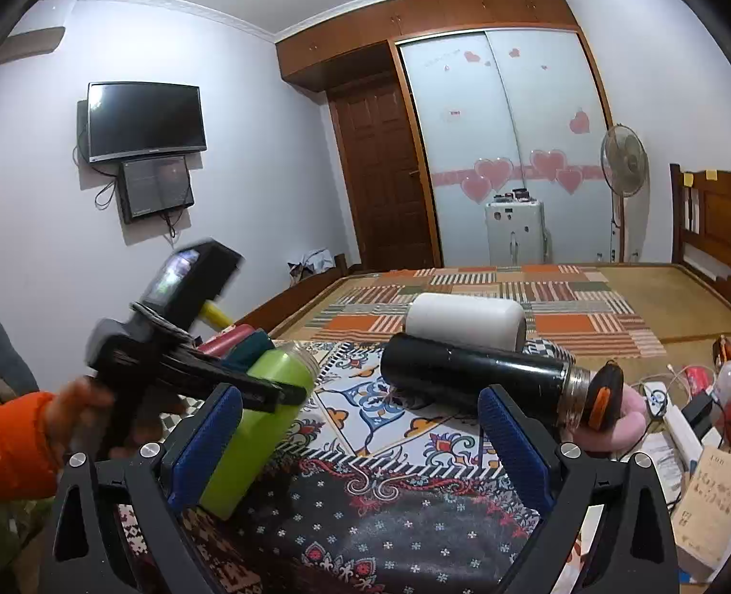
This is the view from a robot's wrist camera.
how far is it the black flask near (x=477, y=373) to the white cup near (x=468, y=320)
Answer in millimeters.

74 millimeters.

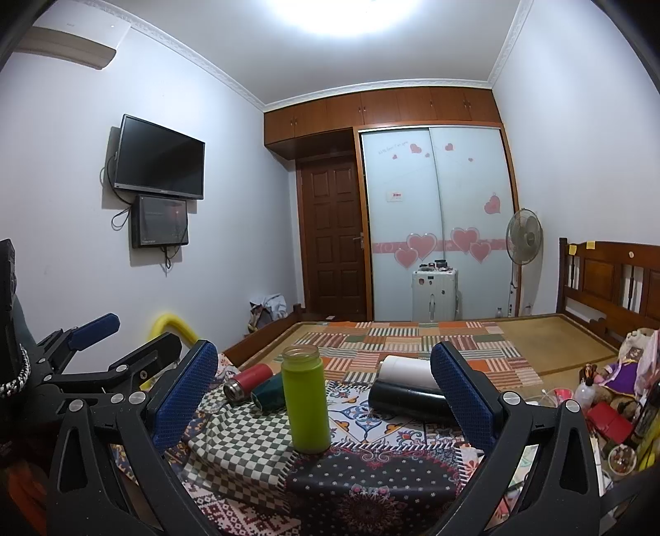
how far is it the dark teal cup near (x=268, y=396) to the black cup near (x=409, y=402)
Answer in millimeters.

270 millimeters.

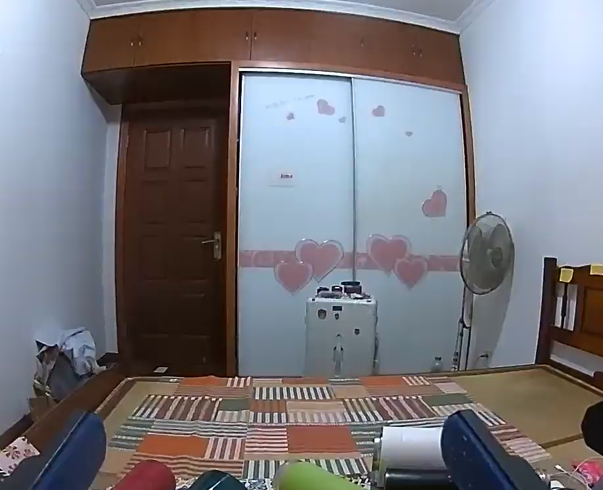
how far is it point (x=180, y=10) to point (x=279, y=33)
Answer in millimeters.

690 millimeters.

